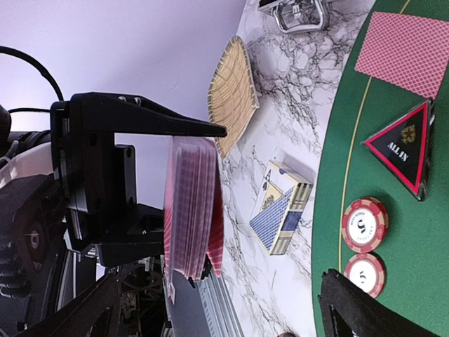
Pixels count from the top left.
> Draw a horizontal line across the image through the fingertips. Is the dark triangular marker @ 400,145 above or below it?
above
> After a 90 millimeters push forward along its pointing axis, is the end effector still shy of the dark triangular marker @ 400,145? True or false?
false
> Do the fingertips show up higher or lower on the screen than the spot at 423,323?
higher
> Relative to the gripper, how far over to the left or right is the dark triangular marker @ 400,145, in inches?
4.9 inches right
